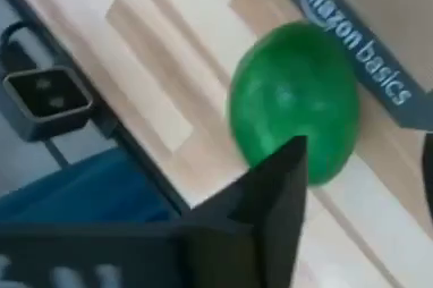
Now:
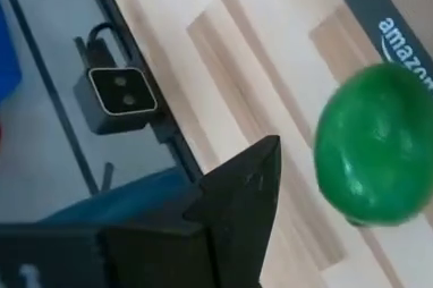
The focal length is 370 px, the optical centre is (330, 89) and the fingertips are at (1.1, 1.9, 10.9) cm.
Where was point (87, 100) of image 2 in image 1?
[11, 109]
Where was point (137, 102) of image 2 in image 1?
[67, 102]
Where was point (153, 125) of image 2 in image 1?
[95, 121]
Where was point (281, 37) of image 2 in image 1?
[202, 11]
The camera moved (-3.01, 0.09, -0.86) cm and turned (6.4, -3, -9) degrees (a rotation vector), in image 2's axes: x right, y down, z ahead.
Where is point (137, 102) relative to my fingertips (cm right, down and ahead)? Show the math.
Same point in image 1: (67, 102)
Lens distortion: small
Corrected for the turn = (67, 102) rotated by (-6.4, 3, 9) degrees = (92, 104)
Disparity in x = 92 - 137 = -45 px
Pixels from centre = 92 - 330 = -238 px
Depth = (focal length * move right - pixels from centre * move ahead) / disparity = (370 * (-3.01) - (-238) * (-0.86)) / (-45) = (-1113.7 - 204.68) / (-45) = -1318.38 / (-45) = 29.3 cm
Right of the camera = (x - centre x) * depth / focal length = (137 - 330) * 29.3 / 370 = -15.3 cm
Down from the camera = (y - centre y) * depth / focal length = (102 - 89) * 29.3 / 370 = 1.0 cm
From the fingertips = (right, down, depth) - fingertips = (-15.3, 1.0, 29.3) - (1.1, 1.9, 10.9) = (-16.4, -0.9, 18.4) cm
Is that point where the fingertips would close? no
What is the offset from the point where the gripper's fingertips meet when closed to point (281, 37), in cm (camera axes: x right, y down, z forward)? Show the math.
Same point in image 1: (202, 11)
Lens distortion: small
Corrected for the turn = (202, 11) rotated by (-6.4, 3, 9) degrees = (236, 37)
Disparity in x = 236 - 281 = -45 px
Pixels from centre = 236 - 330 = -94 px
Depth = (focal length * move right - pixels from centre * move ahead) / disparity = (370 * (-3.01) - (-94) * (-0.86)) / (-45) = (-1113.7 - 80.84) / (-45) = -1194.54 / (-45) = 26.5 cm
Right of the camera = (x - centre x) * depth / focal length = (281 - 330) * 26.5 / 370 = -3.5 cm
Down from the camera = (y - centre y) * depth / focal length = (37 - 89) * 26.5 / 370 = -3.7 cm
From the fingertips = (right, down, depth) - fingertips = (-3.5, -3.7, 26.5) - (1.1, 1.9, 10.9) = (-4.6, -5.6, 15.6) cm
Is that point where the fingertips would close? no
